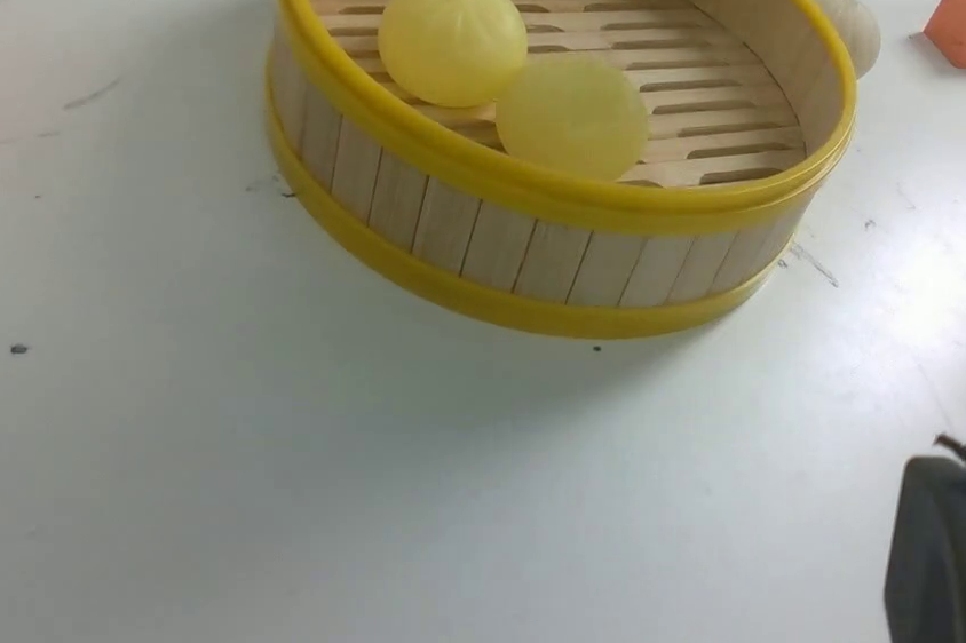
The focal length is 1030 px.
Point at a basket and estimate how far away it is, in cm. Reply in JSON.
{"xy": [476, 157], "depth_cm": 31.2}
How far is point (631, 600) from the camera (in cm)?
29.8
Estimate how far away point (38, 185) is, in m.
0.34
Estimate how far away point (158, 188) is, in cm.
35.4
